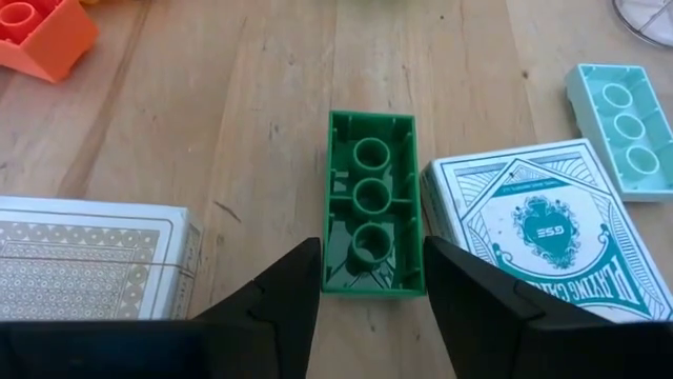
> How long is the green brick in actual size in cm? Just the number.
6.3
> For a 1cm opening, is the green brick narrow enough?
Nope.
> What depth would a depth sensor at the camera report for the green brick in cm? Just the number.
11.2
